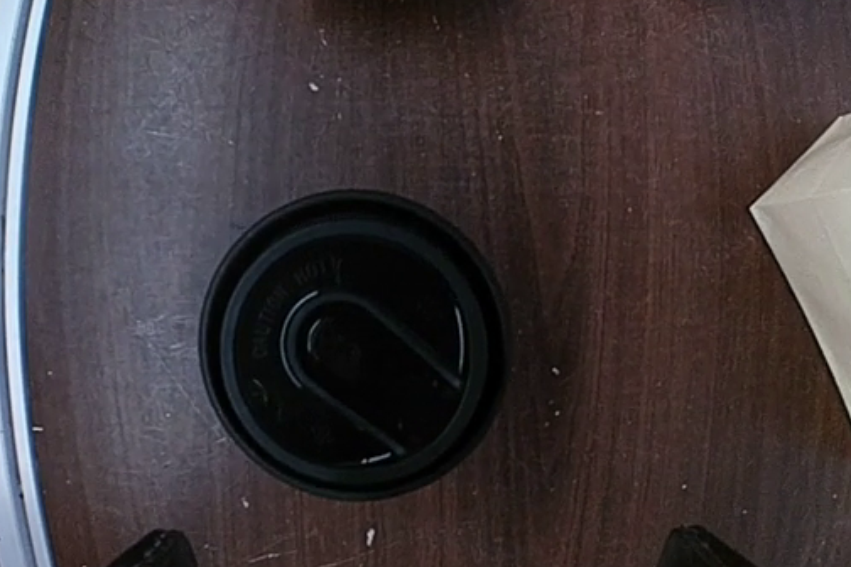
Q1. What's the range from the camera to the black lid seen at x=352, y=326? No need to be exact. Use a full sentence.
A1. The estimated depth of the black lid seen at x=352, y=326 from the camera is 15 cm.

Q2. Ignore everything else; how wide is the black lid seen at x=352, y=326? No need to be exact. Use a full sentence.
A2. For the black lid seen at x=352, y=326, the width is 8 cm.

